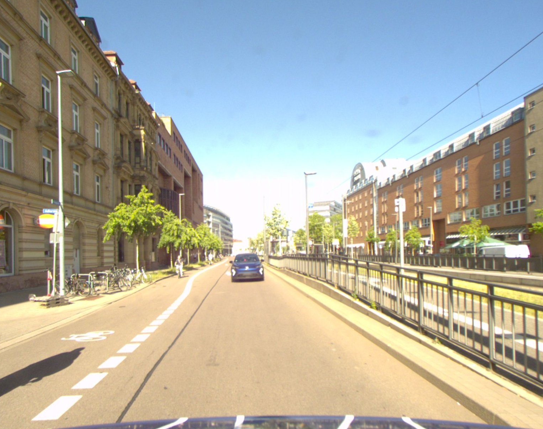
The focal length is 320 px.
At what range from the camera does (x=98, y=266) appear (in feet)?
70.3

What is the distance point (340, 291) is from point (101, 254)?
19.7 metres

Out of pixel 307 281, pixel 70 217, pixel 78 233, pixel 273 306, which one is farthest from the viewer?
pixel 78 233

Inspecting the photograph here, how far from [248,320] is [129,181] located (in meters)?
23.5

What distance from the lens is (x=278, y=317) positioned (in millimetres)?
8034

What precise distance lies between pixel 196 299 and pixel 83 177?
13.7 m

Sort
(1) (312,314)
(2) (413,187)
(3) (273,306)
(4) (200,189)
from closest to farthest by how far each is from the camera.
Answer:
(1) (312,314) → (3) (273,306) → (2) (413,187) → (4) (200,189)

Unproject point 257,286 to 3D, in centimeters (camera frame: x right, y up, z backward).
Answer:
(-77, -354, -1541)

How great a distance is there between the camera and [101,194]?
22.9 metres

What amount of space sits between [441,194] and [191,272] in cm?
4889

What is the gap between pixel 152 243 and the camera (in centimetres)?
3352

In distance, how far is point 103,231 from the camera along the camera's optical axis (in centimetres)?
2242

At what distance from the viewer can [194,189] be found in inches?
2810

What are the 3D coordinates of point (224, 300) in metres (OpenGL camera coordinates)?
(-1.73, -3.08, -11.05)

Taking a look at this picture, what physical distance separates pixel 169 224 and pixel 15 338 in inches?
944

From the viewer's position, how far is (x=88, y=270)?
1960 cm

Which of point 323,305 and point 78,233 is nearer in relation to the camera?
point 323,305

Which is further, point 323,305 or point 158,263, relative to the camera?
point 158,263

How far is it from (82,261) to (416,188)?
64.0m

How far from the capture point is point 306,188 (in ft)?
48.8

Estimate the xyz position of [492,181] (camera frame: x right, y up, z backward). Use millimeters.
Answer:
(29927, 4101, -48536)

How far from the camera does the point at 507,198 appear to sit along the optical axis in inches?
1806

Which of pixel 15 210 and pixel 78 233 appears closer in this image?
pixel 15 210
